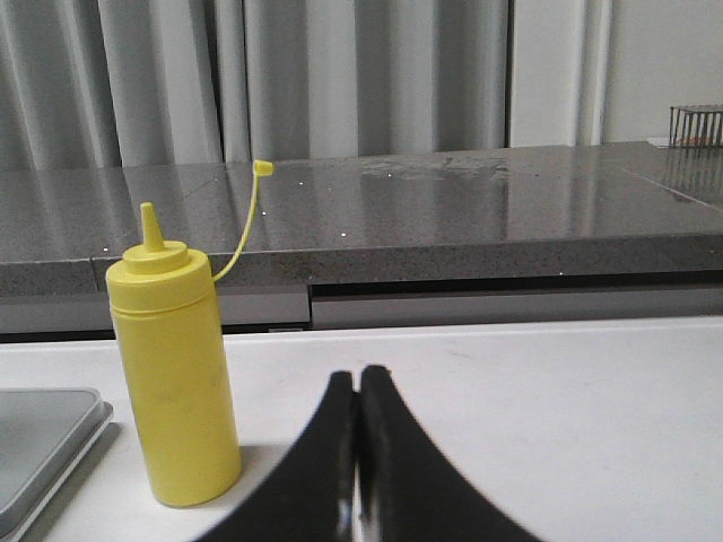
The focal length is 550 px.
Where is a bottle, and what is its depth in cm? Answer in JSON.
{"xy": [162, 290], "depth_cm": 32.7}
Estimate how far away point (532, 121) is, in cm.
112.8
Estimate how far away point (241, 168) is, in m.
1.081
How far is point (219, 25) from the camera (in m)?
1.095
